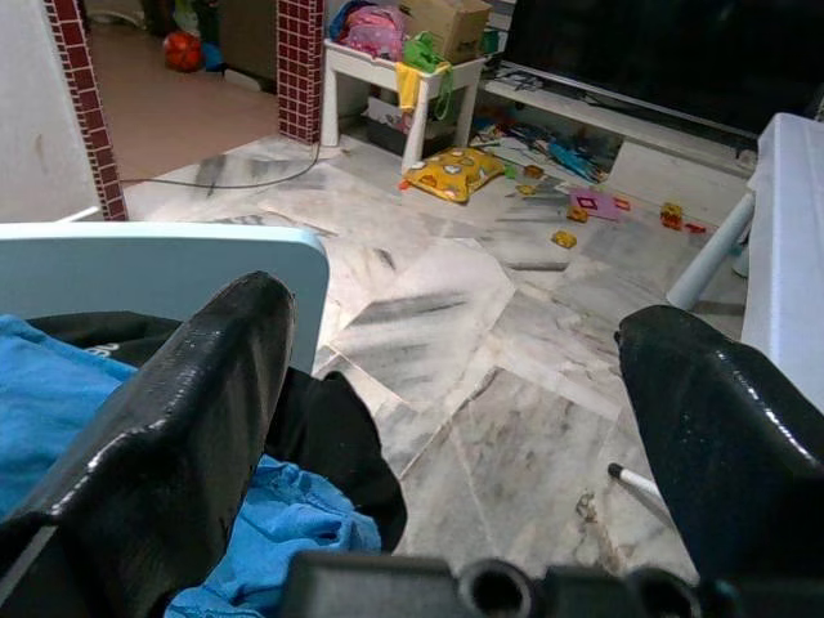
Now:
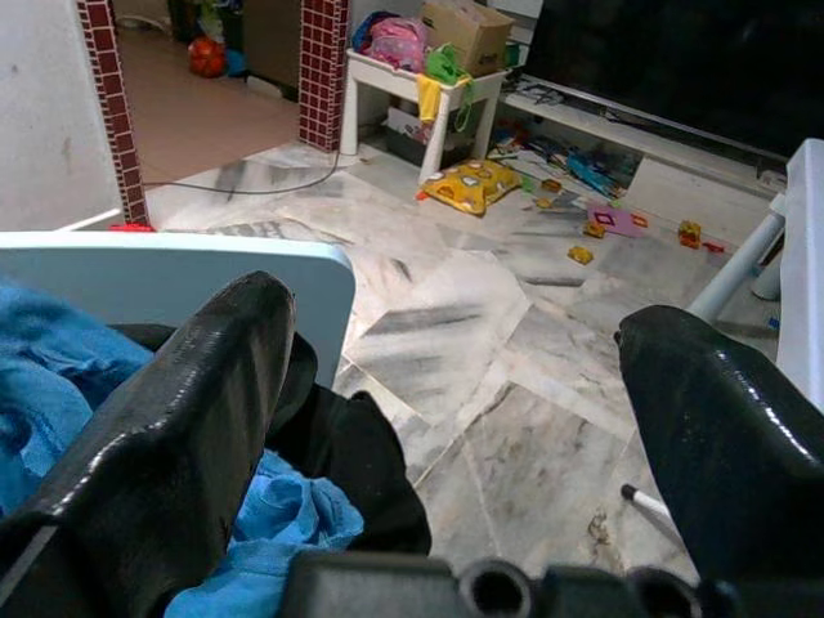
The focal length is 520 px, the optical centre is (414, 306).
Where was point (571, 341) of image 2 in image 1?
[555, 325]
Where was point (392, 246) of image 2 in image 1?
[375, 236]
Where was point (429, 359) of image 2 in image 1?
[415, 347]
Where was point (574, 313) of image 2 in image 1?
[559, 297]
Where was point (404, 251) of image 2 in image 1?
[388, 241]
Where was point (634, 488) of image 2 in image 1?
[620, 467]
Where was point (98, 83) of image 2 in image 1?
[69, 78]
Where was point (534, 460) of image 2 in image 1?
[522, 443]
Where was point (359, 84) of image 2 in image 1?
[338, 74]
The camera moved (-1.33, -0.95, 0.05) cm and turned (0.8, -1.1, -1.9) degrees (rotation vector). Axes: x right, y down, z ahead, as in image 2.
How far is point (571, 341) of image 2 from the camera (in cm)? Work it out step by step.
Same point in image 1: (555, 325)
Lens distortion: small
Corrected for the turn = (555, 325) rotated by (-0.8, 1.1, 1.9) degrees = (565, 337)
Shift in x = 565 − 571 = -6 px, too small to triangulate
Estimated depth ≈ 131.5 cm
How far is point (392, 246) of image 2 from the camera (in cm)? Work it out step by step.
Same point in image 1: (375, 236)
Lens distortion: small
Corrected for the turn = (375, 236) rotated by (-0.8, 1.1, 1.9) degrees = (387, 242)
Shift in x = 387 − 392 = -5 px, too small to triangulate
Estimated depth ≈ 149.1 cm
